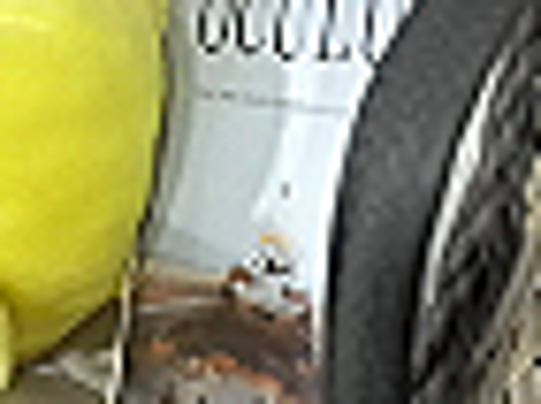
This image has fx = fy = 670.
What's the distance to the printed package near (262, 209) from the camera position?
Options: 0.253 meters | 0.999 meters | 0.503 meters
0.253 meters
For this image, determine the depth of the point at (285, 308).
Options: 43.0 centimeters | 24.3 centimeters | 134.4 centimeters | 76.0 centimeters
24.3 centimeters
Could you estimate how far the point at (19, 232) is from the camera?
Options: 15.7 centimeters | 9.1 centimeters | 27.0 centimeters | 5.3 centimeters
27.0 centimeters
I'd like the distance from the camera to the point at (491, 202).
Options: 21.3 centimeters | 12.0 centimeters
12.0 centimeters
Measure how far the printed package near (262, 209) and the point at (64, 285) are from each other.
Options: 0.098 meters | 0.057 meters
0.098 meters
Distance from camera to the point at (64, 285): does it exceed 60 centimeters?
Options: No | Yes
No
